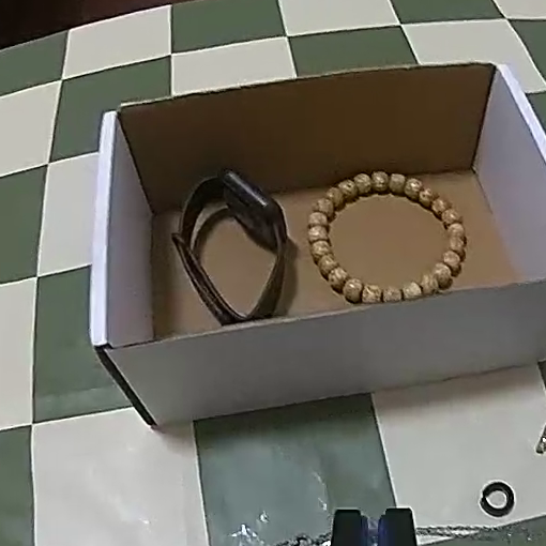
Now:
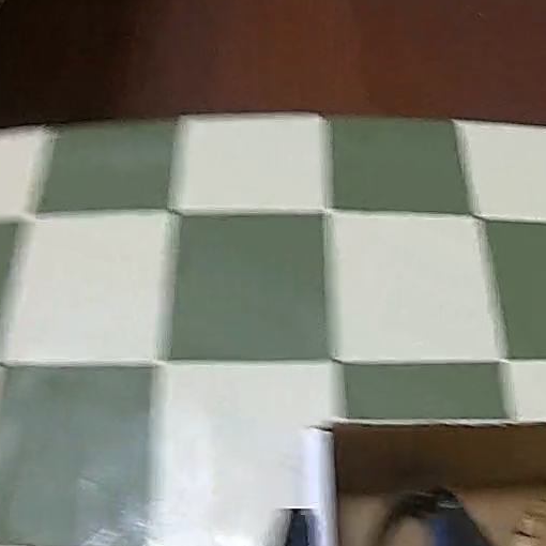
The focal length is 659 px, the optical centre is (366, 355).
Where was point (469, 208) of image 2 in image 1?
[284, 32]
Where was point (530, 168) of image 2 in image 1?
[336, 0]
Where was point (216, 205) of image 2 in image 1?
[90, 70]
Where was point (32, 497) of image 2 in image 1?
out of view
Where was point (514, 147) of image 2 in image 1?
out of view
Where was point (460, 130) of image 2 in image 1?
out of view
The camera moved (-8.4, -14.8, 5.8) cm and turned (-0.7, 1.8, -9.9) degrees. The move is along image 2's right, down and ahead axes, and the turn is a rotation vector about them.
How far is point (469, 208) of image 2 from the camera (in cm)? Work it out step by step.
In image 1: (284, 32)
Lens distortion: too large to triangulate
Depth ≈ 33.1 cm
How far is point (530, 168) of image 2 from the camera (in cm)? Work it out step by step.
In image 1: (336, 0)
Lens distortion: too large to triangulate
Depth ≈ 35.2 cm
